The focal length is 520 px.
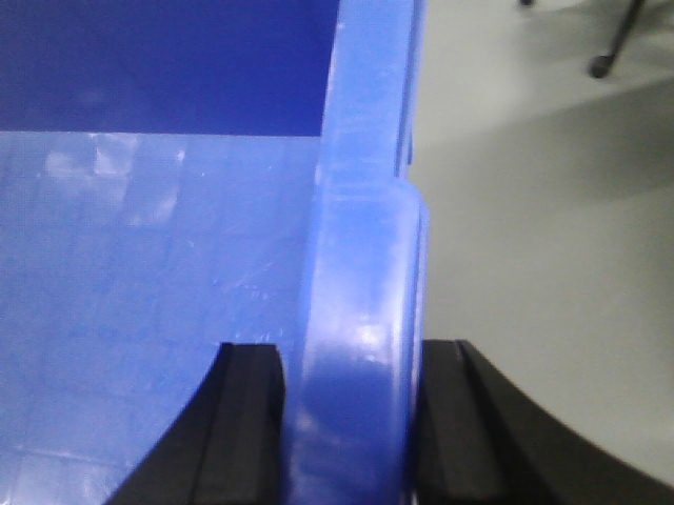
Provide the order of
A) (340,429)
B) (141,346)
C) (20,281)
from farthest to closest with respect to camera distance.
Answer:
(20,281) → (141,346) → (340,429)

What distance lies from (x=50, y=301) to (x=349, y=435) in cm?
26.4

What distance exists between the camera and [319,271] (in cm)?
10.6

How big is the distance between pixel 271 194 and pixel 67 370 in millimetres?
143

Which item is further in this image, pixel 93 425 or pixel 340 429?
pixel 93 425

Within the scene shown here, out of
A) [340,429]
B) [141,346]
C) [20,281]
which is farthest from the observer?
[20,281]

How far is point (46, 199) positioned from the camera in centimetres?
31.8

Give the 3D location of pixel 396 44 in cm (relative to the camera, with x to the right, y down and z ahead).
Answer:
(1.3, -4.0, 10.9)

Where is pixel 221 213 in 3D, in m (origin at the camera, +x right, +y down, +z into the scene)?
(-0.063, -0.013, 0.288)

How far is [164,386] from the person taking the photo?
26.6 centimetres

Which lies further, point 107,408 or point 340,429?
point 107,408

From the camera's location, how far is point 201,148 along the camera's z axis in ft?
0.95

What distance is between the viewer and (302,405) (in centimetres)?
9.5

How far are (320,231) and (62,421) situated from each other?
23.4 cm

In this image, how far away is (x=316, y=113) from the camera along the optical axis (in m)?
0.32

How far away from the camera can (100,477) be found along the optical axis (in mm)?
266

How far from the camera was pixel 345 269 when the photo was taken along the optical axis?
0.10 m

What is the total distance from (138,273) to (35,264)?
86 millimetres

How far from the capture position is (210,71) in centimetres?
24.4

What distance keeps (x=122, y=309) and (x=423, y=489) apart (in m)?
0.23

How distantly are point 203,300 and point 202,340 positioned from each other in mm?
20

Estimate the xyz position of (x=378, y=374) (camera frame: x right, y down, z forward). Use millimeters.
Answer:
(8, 25, 93)

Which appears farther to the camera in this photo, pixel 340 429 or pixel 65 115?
pixel 65 115
